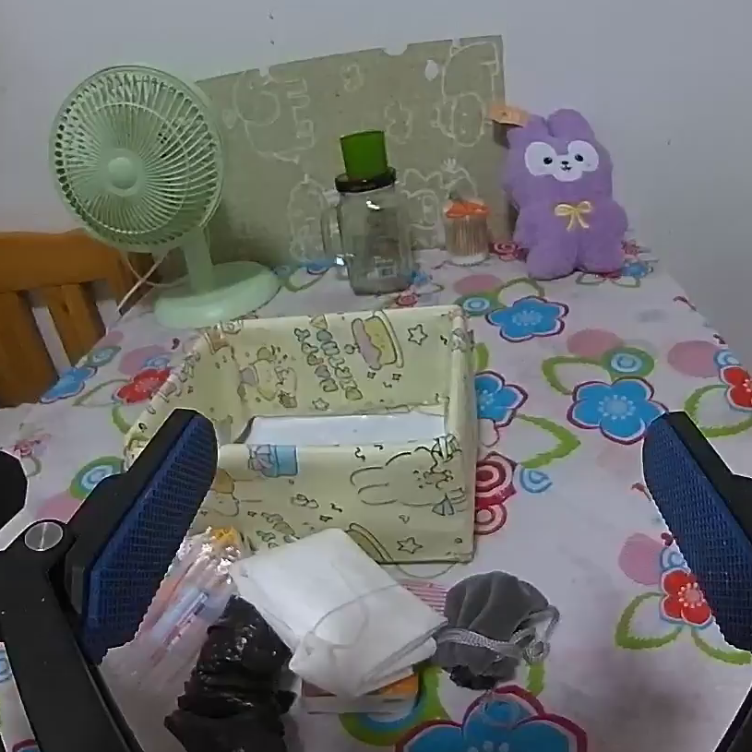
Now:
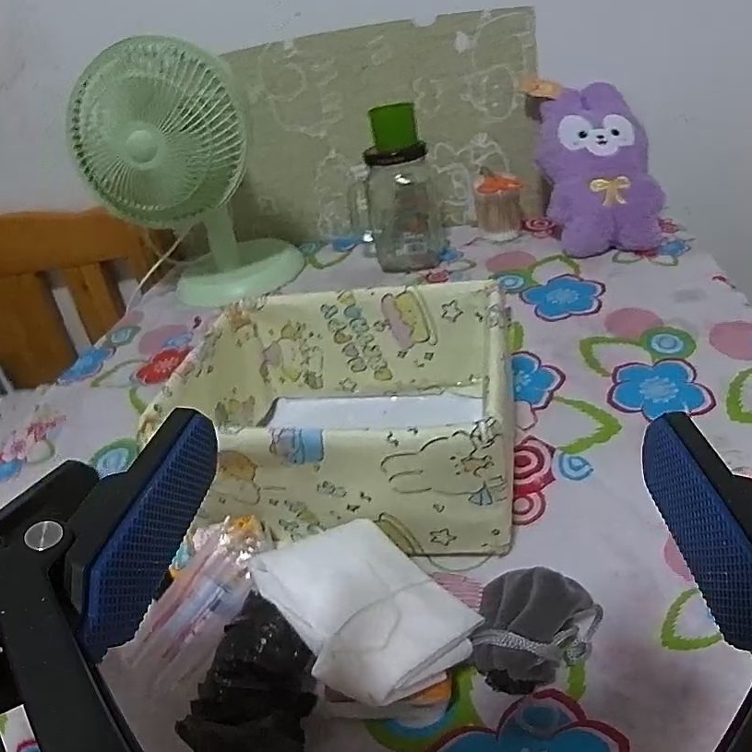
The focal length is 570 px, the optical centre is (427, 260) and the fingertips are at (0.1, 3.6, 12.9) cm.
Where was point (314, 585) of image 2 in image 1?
[291, 589]
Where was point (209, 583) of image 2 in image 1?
[193, 589]
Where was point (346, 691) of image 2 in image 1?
[320, 684]
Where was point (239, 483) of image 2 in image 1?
[219, 496]
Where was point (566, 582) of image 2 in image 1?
[522, 586]
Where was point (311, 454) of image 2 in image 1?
[285, 469]
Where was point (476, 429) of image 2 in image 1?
[436, 445]
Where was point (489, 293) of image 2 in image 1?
[452, 318]
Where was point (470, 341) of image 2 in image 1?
[434, 363]
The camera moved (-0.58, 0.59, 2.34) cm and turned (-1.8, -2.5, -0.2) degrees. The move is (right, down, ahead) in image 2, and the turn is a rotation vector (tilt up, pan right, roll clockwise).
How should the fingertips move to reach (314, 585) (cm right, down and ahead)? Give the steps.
Match in image 1: (291, 589)
Lens distortion: too large to triangulate
Estimated depth ≈ 20.7 cm
Right of the camera ≈ -4.7 cm
Down from the camera ≈ 13.6 cm
From the fingertips = (right, down, depth) - fingertips = (-4.7, 13.6, 20.7) - (0.1, 3.6, 12.9) = (-4.8, 10.0, 7.8) cm
Is that point where the fingertips would close? no
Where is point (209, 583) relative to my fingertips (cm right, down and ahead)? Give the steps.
Match in image 1: (193, 589)
Lens distortion: too large to triangulate
Estimated depth ≈ 24.6 cm
Right of the camera ≈ -11.3 cm
Down from the camera ≈ 16.8 cm
From the fingertips = (right, down, depth) - fingertips = (-11.3, 16.8, 24.6) - (0.1, 3.6, 12.9) = (-11.4, 13.2, 11.7) cm
Is that point where the fingertips would close? no
